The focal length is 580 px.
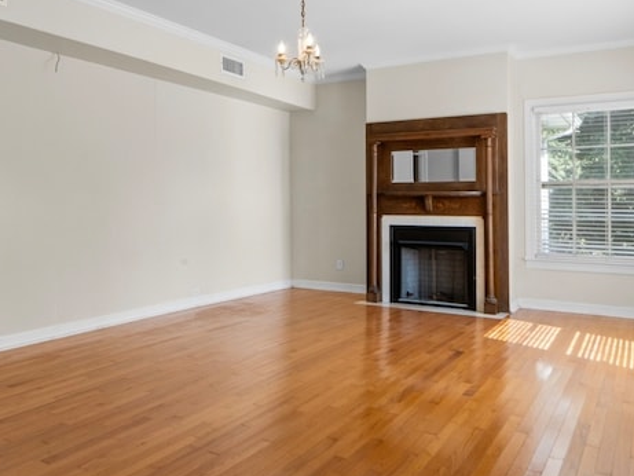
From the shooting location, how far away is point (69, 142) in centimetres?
518

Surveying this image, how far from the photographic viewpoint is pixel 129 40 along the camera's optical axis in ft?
16.9

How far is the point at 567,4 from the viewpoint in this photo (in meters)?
5.17

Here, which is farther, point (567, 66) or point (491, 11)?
point (567, 66)

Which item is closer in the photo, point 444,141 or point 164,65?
point 164,65

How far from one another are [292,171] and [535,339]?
429cm

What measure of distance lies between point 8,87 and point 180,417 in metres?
3.24

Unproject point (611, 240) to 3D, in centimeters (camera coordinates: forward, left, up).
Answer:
(635, -315, -2)

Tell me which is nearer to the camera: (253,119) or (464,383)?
(464,383)

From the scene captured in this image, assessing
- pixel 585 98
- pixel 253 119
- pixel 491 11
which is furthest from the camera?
pixel 253 119

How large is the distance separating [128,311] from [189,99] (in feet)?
8.18

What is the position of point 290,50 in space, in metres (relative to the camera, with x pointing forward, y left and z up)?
(6.53, 0.30, 2.14)

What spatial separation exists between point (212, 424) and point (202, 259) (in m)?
3.88

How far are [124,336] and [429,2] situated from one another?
4.02 m

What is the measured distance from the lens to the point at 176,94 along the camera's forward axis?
635cm

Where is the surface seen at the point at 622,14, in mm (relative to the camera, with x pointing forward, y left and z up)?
(5429, -2802, 2058)

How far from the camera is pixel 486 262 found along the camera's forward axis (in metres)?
6.53

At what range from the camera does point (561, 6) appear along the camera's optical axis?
17.1 ft

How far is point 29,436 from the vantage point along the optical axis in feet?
9.49

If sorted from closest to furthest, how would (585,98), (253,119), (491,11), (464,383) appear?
(464,383) → (491,11) → (585,98) → (253,119)

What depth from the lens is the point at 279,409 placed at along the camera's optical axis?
333 cm

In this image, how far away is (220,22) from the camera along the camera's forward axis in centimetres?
554

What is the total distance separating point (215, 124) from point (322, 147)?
1.74 m
